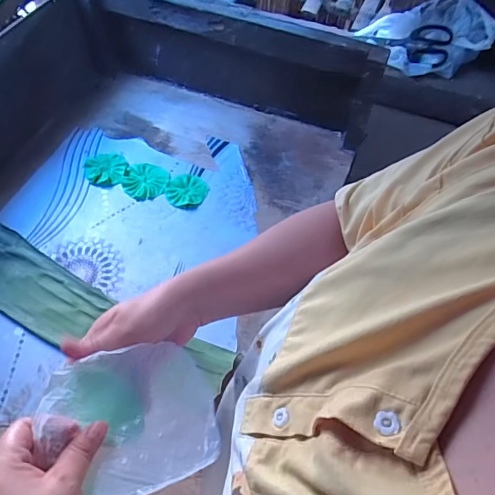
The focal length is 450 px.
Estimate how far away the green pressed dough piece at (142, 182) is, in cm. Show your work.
Edge pixels: (122, 181), (168, 181)
Physical size ≈ 7.9 cm
Size in pixels = 168 - 122 = 46 px
Depth = focal length × physical size / size in pixels = 450 × 7.9 / 46 = 77.3 cm
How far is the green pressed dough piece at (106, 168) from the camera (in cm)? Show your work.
Edge pixels: (84, 166), (128, 166)
Physical size ≈ 7.6 cm
Size in pixels = 128 - 84 = 44 px
Depth = focal length × physical size / size in pixels = 450 × 7.6 / 44 = 77.7 cm
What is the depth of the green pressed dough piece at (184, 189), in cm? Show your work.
Edge pixels: (164, 190), (209, 190)
Physical size ≈ 7.4 cm
Size in pixels = 209 - 164 = 45 px
Depth = focal length × physical size / size in pixels = 450 × 7.4 / 45 = 74.0 cm
